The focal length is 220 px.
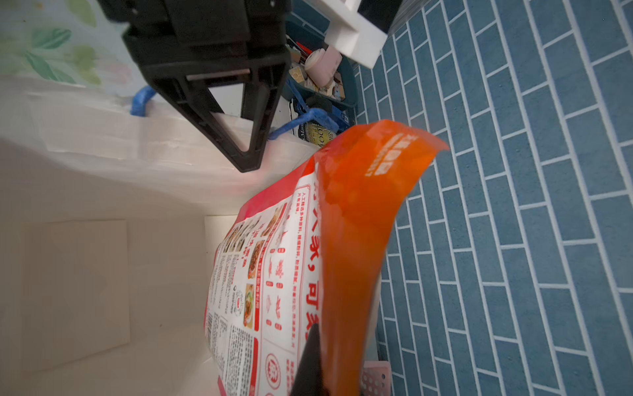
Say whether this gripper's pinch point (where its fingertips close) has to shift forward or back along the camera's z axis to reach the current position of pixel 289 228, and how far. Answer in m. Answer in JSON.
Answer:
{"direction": "forward", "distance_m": 0.019}

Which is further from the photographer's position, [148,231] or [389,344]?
[389,344]

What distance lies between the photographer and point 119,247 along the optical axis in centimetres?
29.8

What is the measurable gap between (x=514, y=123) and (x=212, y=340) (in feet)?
1.810

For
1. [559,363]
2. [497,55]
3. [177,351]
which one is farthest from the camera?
[497,55]

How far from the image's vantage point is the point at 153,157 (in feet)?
0.471

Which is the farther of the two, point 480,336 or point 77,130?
point 480,336

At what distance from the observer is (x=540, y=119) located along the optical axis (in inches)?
15.01

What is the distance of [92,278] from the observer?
27.7cm

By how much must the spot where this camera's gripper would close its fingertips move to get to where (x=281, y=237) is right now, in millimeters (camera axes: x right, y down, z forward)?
(-21, -34, 25)

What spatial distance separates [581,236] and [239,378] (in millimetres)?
503

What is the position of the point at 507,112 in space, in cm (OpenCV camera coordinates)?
(35.1, -16.3, 41.4)

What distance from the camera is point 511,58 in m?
0.412

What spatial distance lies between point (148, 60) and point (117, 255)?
0.311 m

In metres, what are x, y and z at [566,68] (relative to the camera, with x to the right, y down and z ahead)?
(0.400, -0.207, 0.359)

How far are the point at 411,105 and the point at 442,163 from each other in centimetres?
16.5

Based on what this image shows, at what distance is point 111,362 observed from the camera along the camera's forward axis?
27.4 cm

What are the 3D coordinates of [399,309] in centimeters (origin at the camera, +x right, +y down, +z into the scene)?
(20.4, 24.7, 56.6)

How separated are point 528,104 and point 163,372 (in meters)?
0.702

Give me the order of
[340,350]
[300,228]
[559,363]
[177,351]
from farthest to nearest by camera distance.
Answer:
[559,363] > [177,351] > [300,228] > [340,350]

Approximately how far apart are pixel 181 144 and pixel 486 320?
55.9cm

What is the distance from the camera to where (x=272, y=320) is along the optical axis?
4.17 inches

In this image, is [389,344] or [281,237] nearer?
[281,237]

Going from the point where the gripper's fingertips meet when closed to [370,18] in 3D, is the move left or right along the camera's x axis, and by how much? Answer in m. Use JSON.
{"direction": "right", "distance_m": 0.029}

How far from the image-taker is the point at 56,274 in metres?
0.259

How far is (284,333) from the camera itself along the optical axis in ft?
0.319

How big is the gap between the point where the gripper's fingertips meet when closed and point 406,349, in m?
0.573
